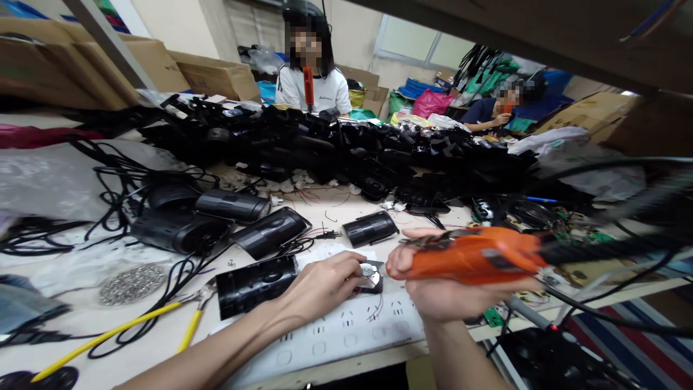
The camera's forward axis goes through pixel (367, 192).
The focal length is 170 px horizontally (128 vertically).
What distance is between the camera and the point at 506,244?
0.102 metres

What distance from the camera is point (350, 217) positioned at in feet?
1.457

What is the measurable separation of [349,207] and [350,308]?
10.98 inches

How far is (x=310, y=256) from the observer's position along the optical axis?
350mm

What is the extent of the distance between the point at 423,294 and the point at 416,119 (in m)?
1.527

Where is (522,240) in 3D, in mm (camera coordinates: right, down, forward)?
(92, 38, 102)

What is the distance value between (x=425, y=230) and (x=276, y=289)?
0.302 m

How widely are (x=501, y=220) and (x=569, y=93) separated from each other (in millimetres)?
3645

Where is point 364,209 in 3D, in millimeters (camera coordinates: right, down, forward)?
(-11, 60, 476)

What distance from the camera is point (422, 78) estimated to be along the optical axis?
250.4 centimetres

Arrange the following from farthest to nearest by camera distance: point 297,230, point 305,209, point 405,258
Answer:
point 305,209 > point 297,230 > point 405,258

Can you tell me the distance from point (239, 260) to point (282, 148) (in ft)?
1.216

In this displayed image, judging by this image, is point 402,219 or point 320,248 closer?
point 320,248

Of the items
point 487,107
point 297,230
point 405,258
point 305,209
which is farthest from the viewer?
point 487,107

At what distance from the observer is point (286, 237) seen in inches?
12.61

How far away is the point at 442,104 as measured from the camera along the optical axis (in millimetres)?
2082

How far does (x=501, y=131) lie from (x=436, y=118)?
1.549ft

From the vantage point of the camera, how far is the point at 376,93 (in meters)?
2.382

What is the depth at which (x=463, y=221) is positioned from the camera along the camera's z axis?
1.732ft

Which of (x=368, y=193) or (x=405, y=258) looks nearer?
(x=405, y=258)

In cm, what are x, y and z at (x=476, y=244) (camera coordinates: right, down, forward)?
(7.2, 4.5, 11.5)

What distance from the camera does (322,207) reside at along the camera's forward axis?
456 millimetres
